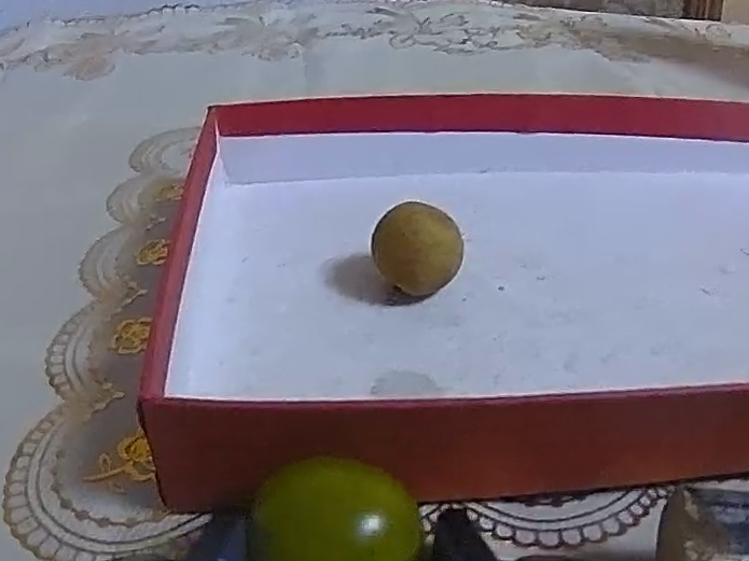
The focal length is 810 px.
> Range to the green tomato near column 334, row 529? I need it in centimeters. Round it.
Looks like 14 centimeters.
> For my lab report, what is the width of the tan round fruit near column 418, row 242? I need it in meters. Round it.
Somewhere near 0.03 meters.
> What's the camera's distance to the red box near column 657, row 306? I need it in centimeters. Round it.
Depth: 25 centimeters.
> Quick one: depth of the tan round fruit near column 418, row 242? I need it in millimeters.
The tan round fruit near column 418, row 242 sits about 235 millimeters away.
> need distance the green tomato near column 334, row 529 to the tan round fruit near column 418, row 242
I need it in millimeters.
114 millimeters or so.
